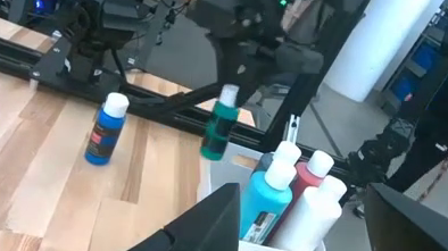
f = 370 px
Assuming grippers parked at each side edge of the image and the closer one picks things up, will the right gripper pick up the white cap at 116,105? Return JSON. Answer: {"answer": "no"}
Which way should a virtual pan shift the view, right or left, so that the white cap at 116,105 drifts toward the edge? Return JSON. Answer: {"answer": "right"}
